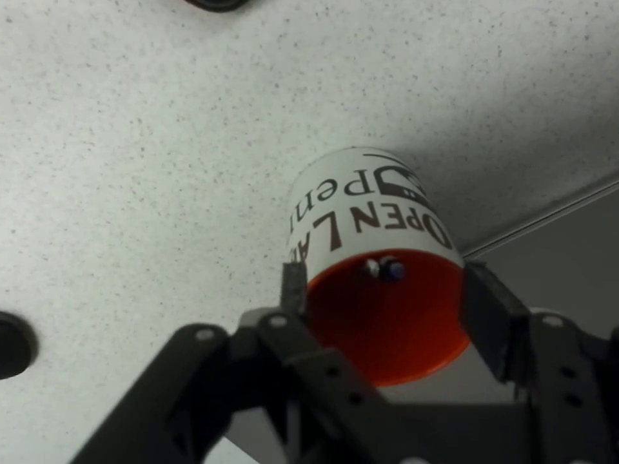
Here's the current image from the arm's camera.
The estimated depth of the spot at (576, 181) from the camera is 11 inches.
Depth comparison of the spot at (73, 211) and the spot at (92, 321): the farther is the spot at (92, 321).
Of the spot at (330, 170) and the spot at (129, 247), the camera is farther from the spot at (129, 247).
